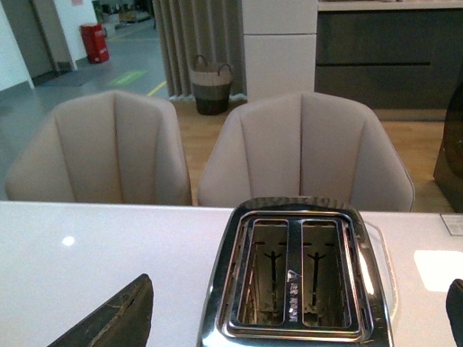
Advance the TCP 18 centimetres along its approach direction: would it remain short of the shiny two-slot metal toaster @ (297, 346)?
No.
